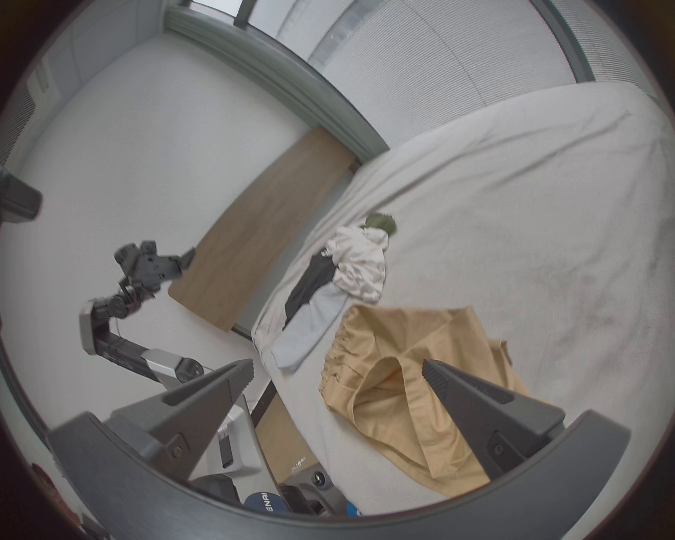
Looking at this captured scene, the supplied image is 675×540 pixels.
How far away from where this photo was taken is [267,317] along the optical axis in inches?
33.41

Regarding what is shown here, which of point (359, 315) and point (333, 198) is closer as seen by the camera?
point (359, 315)

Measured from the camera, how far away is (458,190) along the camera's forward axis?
402mm

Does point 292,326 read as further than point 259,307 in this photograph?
No

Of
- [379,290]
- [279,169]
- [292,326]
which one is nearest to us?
[379,290]

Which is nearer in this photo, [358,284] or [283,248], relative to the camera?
[358,284]

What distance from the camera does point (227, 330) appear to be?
0.86m

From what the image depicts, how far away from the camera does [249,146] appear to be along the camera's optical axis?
968 mm

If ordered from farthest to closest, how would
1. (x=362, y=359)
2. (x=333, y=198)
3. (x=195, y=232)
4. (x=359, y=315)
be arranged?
1. (x=333, y=198)
2. (x=195, y=232)
3. (x=359, y=315)
4. (x=362, y=359)

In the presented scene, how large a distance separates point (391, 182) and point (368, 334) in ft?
2.22

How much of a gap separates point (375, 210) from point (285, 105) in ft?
4.12

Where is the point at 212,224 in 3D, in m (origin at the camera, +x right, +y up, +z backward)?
(-0.693, 0.258, -0.874)

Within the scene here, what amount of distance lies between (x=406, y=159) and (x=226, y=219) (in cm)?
99.2

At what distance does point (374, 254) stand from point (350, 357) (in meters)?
0.27

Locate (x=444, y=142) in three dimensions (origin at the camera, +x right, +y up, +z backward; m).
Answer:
(0.467, 0.559, -0.615)

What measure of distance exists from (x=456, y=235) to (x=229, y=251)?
0.99 m

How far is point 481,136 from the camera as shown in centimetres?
44.2

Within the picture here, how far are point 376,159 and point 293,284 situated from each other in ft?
3.43

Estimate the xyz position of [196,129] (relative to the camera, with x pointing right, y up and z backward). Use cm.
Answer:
(-87.1, 87.6, -76.9)

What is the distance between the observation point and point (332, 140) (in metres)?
1.21

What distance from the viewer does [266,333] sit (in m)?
0.78

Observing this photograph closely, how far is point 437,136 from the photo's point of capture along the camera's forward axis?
696mm

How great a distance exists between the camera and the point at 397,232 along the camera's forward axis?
505mm
